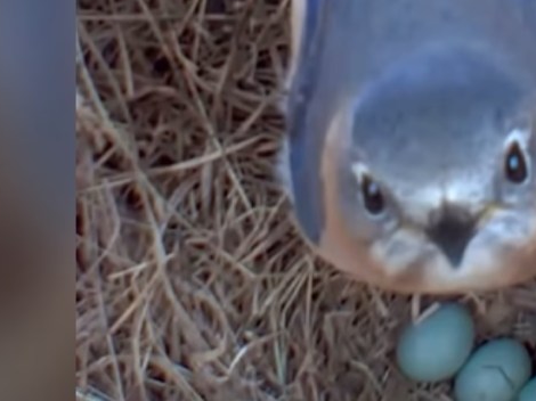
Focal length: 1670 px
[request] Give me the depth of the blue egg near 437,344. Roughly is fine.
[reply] About 37 centimetres.
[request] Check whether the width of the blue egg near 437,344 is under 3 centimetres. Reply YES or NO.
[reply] YES.
